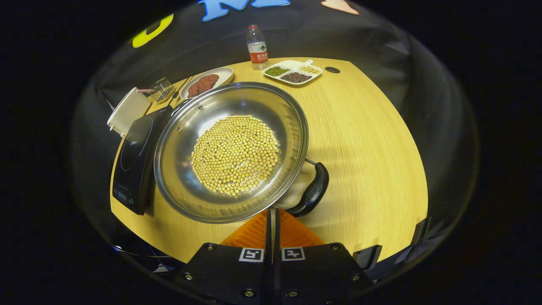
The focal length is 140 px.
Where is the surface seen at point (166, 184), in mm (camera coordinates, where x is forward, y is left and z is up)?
(167, 171, -53)

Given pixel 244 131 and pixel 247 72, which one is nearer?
pixel 244 131

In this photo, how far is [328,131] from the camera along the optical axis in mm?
249

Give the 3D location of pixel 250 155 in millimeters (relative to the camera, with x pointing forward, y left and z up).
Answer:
(220, 34, 1)

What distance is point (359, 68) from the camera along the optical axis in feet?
1.355

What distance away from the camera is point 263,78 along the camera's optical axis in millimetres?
370

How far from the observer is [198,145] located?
0.791 ft

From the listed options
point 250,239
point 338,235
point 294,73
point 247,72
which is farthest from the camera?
point 247,72

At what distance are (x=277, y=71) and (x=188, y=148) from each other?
0.371 m

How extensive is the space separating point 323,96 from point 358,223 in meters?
0.323

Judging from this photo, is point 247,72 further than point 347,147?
Yes

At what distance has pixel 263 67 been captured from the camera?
0.391 m

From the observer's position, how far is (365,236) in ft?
0.476

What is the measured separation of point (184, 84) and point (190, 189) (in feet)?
1.915

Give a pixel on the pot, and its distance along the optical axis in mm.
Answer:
(230, 152), 226 mm

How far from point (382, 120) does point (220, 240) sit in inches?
17.96

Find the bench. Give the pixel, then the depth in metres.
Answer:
(372, 140), 0.226 metres

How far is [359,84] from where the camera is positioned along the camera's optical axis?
31.2 centimetres

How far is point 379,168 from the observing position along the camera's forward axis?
196 millimetres

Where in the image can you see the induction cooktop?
(133, 159)
